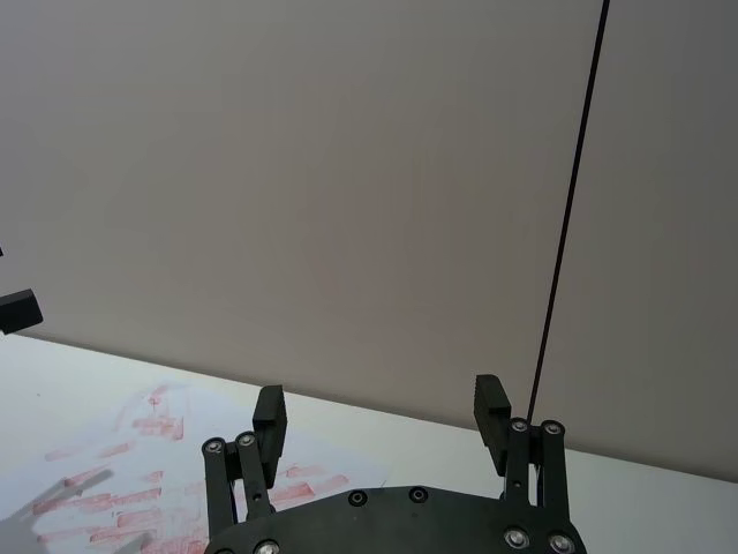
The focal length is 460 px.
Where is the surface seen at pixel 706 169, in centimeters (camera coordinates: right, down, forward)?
(23.0, -7.3, 30.5)

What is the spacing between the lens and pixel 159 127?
0.433m

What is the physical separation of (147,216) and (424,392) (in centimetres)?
34.6

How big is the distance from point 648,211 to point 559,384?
16.9 centimetres

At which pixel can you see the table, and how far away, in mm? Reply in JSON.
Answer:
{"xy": [104, 486], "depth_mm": 383}

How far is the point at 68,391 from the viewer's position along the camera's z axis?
49.2cm

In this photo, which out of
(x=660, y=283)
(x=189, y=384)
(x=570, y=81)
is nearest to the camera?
(x=570, y=81)

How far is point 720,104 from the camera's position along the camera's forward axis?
288 mm

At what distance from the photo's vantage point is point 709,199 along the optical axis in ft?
1.019

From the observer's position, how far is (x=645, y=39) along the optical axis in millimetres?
288

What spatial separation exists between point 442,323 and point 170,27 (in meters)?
0.355

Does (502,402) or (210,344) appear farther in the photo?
(210,344)

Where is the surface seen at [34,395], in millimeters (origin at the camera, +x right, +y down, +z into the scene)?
(-358, 127, 485)

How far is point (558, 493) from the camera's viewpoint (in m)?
0.128

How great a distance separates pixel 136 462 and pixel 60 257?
0.944ft

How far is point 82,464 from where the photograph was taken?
1.321 feet

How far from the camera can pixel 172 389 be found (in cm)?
50.1

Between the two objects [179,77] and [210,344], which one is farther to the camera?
[210,344]
